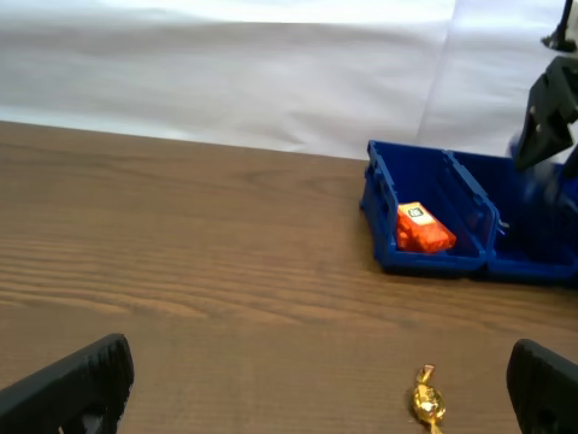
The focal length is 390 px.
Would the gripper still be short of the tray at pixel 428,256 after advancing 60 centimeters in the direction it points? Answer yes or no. No.
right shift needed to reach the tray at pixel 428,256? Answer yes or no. Yes.
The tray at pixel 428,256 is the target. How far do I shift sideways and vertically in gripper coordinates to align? 9.5 centimeters to the right, 12.6 centimeters down.
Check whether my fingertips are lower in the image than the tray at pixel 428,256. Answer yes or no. Yes.
